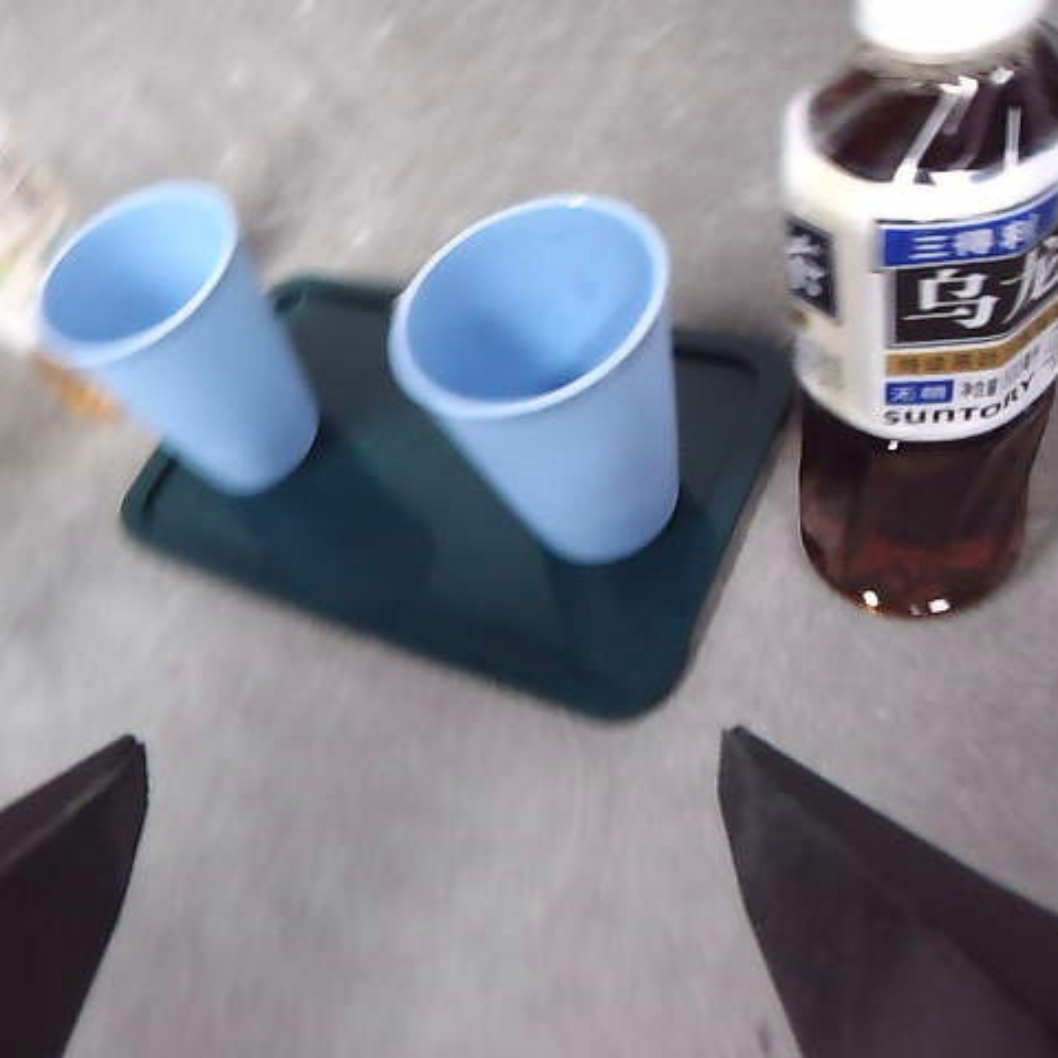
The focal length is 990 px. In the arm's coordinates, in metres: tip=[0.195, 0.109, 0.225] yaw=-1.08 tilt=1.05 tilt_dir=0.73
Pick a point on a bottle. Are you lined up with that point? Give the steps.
Bottle: pixel (946, 166)
Going straight down, the gripper lands at: (715, 1039)
Gap right in the image ≈ 0.088 m
Gap up in the image ≈ 0.112 m
Image right, in the arm's axes = (cos(yaw), sin(yaw)) = (cos(-1.08), sin(-1.08)) = (0.471, -0.882)
Image up, in the arm's axes = (-sin(yaw), cos(yaw)) = (0.882, 0.471)
Move = gap right · image right + gap up · image up = 0.088 · (0.471, -0.882) + 0.112 · (0.882, 0.471) = (0.140, -0.025) m
Goal = tip + move = (0.195, 0.109) + (0.140, -0.025) = (0.335, 0.084) m
Length of the move = √(0.140² + (-0.025)²) = 0.142 m
Lined up (within 0.02 m)? 0.142 ≥ 0.02, so no
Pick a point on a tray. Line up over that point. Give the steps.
Tray: pixel (382, 538)
Going straight down, the gripper lands at: (715, 1039)
Gap right in the image ≈ -0.100 m
Gap up in the image ≈ 0.184 m
Image right, in the arm's axes = (cos(yaw), sin(yaw)) = (cos(-1.08), sin(-1.08)) = (0.471, -0.882)
Image up, in the arm's axes = (-sin(yaw), cos(yaw)) = (0.882, 0.471)
Move = gap right · image right + gap up · image up = -0.100 · (0.471, -0.882) + 0.184 · (0.882, 0.471) = (0.115, 0.175) m
Goal = tip + move = (0.195, 0.109) + (0.115, 0.175) = (0.310, 0.284) m
Length of the move = √(0.115² + 0.175²) = 0.209 m
Lined up before moving (within 0.02 m)? 0.209 ≥ 0.02, so no
